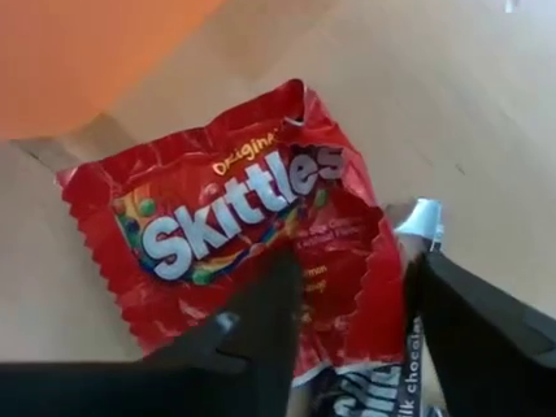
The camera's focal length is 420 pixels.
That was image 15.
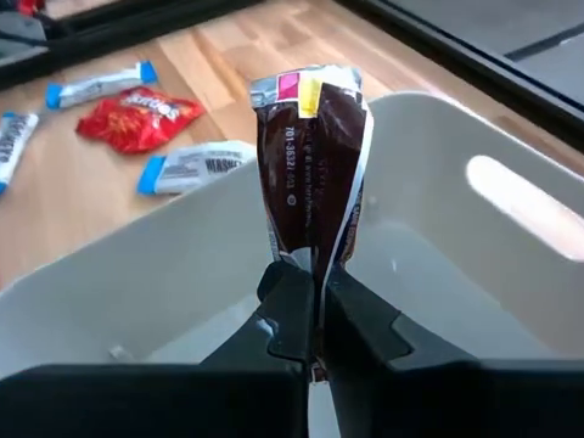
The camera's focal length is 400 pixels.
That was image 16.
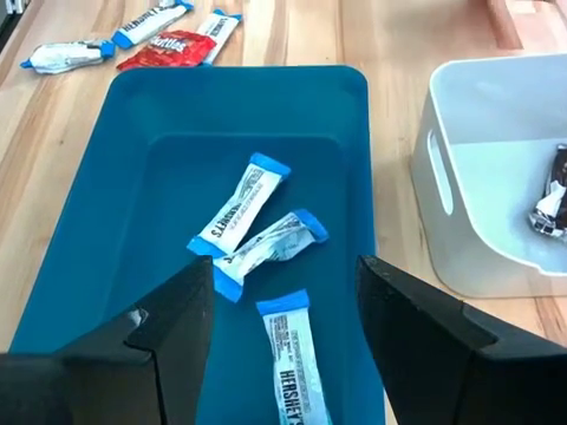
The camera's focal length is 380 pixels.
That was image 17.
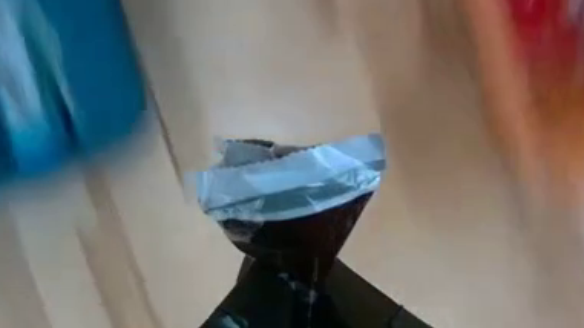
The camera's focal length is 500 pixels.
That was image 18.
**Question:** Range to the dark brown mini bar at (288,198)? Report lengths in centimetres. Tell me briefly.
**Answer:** Maybe 8.0 cm.

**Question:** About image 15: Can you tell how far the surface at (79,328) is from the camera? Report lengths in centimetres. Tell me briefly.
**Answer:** 11.9 cm or so.

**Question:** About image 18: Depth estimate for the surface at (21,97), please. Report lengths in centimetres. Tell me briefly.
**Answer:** Maybe 21.0 cm.

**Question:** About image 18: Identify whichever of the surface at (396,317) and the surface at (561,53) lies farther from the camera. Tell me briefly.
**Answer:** I think the surface at (561,53).

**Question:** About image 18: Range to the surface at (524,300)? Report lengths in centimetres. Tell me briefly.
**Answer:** Roughly 19.5 cm from the viewpoint.

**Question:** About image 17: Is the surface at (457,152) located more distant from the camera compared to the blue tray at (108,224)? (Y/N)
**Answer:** Y

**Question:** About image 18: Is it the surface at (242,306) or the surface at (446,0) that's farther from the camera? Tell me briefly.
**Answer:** The surface at (446,0) is farther.

